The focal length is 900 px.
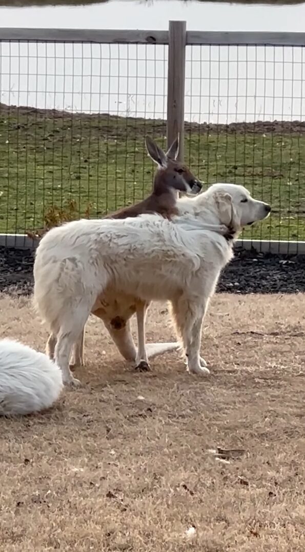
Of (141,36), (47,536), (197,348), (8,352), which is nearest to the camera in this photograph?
(47,536)

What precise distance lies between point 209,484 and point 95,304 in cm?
230

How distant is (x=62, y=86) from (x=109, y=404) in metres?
5.04

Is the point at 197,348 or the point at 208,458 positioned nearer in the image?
the point at 208,458

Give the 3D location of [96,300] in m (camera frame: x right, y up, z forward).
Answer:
(-0.36, -0.16, 5.77)

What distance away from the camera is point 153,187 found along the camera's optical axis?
265 inches

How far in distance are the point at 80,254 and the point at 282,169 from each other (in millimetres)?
8351

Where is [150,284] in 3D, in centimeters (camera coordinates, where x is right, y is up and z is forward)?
(-1, -6, 582)

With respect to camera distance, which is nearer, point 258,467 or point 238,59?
point 258,467

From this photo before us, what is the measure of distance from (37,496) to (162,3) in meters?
19.6

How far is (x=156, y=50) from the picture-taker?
8906 millimetres

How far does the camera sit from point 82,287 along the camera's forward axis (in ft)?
18.2

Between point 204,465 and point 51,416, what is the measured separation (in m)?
1.05

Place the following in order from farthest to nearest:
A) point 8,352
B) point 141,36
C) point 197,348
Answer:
point 141,36 > point 197,348 > point 8,352

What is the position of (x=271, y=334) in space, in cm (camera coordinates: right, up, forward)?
(88, -43, 667)

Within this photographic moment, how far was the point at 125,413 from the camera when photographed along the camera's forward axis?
15.8 ft

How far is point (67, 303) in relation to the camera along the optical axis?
5.55m

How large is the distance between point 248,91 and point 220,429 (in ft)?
18.6

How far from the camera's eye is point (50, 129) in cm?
1333

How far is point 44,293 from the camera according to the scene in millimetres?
5609

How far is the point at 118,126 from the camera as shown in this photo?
39.4ft

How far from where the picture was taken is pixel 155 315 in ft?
24.6

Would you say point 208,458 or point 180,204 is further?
point 180,204
